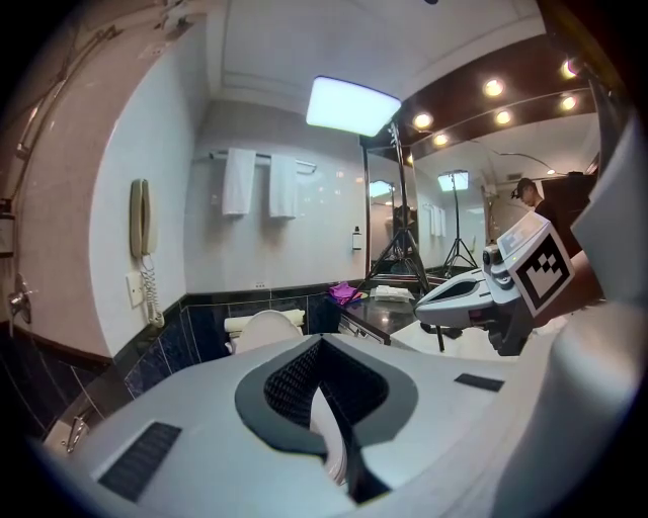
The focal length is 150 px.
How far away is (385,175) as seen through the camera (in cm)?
118.3

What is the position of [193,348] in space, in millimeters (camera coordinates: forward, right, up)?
(618, -690, -494)

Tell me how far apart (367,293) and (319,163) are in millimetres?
954

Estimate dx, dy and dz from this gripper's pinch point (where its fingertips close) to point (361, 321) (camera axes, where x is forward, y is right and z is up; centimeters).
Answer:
(56.5, 18.5, -24.3)

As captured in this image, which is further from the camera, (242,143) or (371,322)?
(242,143)

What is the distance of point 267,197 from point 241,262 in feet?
1.264

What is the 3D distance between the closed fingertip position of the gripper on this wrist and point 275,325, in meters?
0.657

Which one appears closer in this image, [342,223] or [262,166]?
[262,166]

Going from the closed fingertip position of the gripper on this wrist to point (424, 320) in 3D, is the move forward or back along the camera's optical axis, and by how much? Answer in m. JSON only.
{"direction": "forward", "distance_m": 0.056}

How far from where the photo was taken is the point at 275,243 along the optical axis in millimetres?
838

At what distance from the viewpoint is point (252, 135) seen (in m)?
0.721

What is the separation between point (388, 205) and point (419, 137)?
603 mm

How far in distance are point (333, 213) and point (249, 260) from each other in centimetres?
59.7

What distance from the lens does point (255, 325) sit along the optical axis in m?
0.629

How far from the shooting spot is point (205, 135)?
1.973 ft

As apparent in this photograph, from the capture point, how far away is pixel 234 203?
64.6 centimetres

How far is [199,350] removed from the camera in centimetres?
66.5

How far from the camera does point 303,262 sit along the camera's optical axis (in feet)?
3.005

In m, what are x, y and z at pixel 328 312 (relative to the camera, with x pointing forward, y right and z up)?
(0.966, 0.051, -0.353)

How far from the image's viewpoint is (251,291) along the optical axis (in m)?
0.793

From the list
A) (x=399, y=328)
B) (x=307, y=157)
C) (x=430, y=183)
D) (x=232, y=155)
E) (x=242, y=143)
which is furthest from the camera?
(x=430, y=183)

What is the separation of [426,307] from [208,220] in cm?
91.0

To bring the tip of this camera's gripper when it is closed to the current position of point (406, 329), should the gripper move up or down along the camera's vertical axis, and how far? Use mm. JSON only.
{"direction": "down", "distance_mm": 239}

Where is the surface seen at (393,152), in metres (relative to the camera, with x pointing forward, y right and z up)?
(1.025, 0.586, 0.858)

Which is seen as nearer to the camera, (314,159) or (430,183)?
(314,159)

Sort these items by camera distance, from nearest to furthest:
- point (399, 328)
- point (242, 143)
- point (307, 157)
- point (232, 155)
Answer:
point (399, 328), point (232, 155), point (242, 143), point (307, 157)

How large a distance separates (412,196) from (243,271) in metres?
1.298
